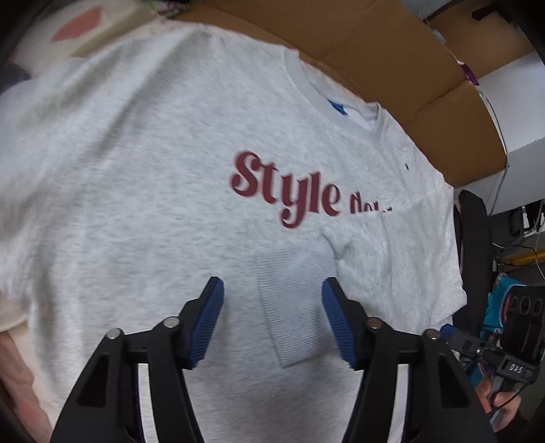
Quick one: the grey sweatshirt at pixel (x=143, y=191) nearer the lens than pixel (x=261, y=122)? Return a boolean.
Answer: true
Estimate the camera's range to pixel (x=346, y=379). I need it in inches. No need to be exact.
Answer: ~6 in
Tell me the distance from the viewpoint to pixel (x=151, y=86). I need it in inches. No need to be exact.
Answer: ~5 in
